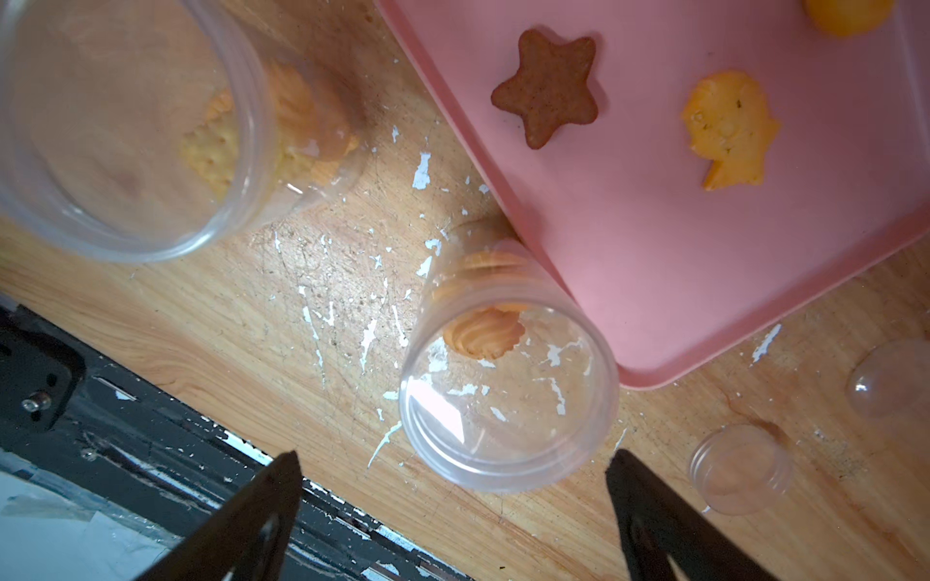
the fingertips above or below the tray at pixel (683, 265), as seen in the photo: Below.
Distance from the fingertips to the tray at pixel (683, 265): 19.0 cm.
